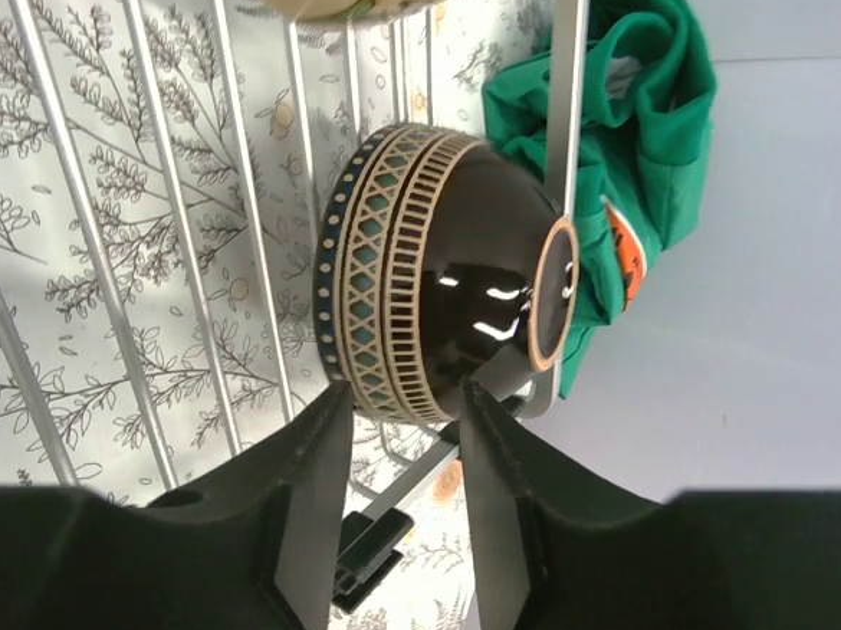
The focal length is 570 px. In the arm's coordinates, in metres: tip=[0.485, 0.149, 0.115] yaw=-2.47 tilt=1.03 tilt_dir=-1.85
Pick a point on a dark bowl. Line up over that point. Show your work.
Dark bowl: pixel (446, 269)
Going straight down, the gripper lands at: (190, 317)
Offset right in the picture ≈ 0.027 m
Offset up in the picture ≈ 0.027 m
Picture right, in the arm's axes = (cos(yaw), sin(yaw)) = (cos(-2.47), sin(-2.47)) = (-0.783, -0.622)
Picture up, in the arm's axes = (-sin(yaw), cos(yaw)) = (0.622, -0.783)
Move = offset right × picture right + offset up × picture up = 0.027 × (-0.783, -0.622) + 0.027 × (0.622, -0.783) = (-0.004, -0.038) m
New position = tip + move = (0.485, 0.149) + (-0.004, -0.038) = (0.481, 0.111) m
Length of the move = √((-0.004)² + (-0.038)²) = 0.038 m
Already lined up (within 0.02 m)? 0.038 ≥ 0.02, so no
